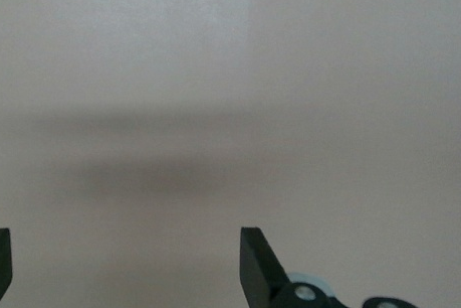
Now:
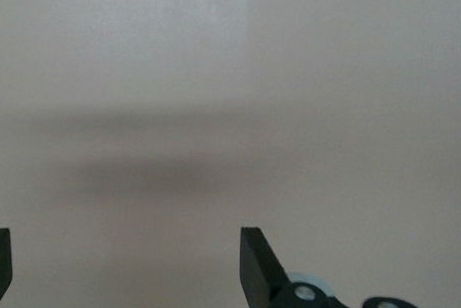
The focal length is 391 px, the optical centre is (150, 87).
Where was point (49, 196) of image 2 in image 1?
[50, 196]
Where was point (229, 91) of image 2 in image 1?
[230, 91]
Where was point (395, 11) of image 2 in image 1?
[395, 12]
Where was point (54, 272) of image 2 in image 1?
[55, 272]
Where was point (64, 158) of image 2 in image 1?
[65, 158]
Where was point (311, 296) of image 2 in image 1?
on the gripper
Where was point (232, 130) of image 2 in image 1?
[233, 130]
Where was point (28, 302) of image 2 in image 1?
[28, 302]
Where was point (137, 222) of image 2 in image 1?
[137, 223]
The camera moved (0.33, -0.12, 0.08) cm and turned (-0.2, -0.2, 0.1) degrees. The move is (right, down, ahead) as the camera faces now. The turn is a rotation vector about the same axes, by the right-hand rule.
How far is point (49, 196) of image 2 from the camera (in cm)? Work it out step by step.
Match in image 1: (50, 196)
Lens distortion: small
Without the rotation = (50, 196) rotated by (0.2, 0.2, -0.1) degrees = (52, 195)
Disparity in x = 52 − 49 = 3 px, too small to triangulate
Depth by eye ≈ 54.2 cm
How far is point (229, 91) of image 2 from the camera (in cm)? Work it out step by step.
Match in image 1: (230, 91)
Lens distortion: small
Without the rotation = (230, 91) rotated by (0.2, 0.2, -0.1) degrees = (231, 89)
Disparity in x = 231 − 229 = 2 px, too small to triangulate
Depth by eye ≈ 52.4 cm
